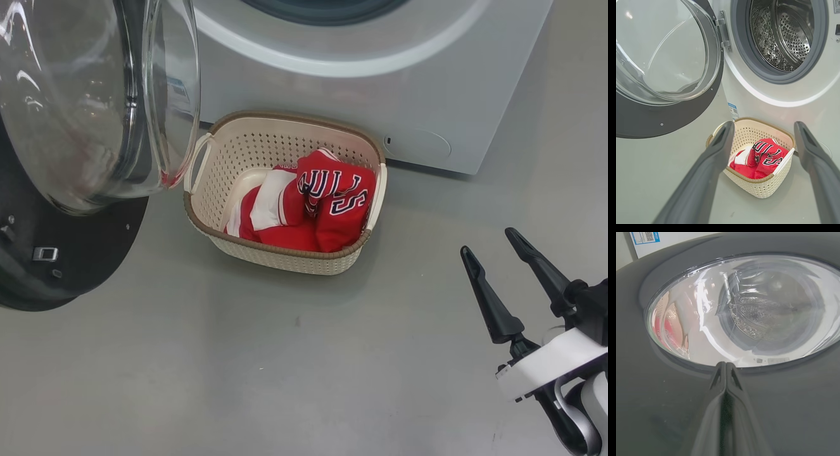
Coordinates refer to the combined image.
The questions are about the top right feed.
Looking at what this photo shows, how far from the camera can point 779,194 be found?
0.436m

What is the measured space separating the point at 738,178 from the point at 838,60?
0.391 m

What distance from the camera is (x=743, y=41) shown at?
1.669 feet

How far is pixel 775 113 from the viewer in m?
0.511

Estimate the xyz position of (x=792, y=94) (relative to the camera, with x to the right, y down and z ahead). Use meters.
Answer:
(0.191, -0.055, 0.437)

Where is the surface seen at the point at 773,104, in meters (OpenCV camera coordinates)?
(0.148, -0.024, 0.486)

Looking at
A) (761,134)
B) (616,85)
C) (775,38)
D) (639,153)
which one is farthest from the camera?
(639,153)

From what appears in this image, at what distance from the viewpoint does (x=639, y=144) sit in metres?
0.868

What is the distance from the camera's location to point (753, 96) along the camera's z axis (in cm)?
55.2

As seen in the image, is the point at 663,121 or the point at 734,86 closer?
the point at 663,121

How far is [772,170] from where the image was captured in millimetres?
415

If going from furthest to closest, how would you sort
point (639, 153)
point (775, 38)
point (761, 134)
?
point (639, 153) > point (761, 134) > point (775, 38)

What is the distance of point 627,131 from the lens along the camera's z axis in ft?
1.014

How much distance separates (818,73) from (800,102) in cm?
9.8

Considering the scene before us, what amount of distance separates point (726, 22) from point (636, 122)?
39.2 centimetres

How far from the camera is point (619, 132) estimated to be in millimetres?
300

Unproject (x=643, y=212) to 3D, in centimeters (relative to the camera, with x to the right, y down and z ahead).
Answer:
(-27.4, 32.7, 51.4)

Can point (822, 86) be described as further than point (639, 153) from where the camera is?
No

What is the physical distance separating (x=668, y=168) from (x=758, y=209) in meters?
0.420

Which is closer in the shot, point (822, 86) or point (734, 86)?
point (822, 86)

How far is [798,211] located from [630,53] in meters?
0.534

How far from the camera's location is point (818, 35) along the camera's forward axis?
31.5cm

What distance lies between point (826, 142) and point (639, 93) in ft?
1.571
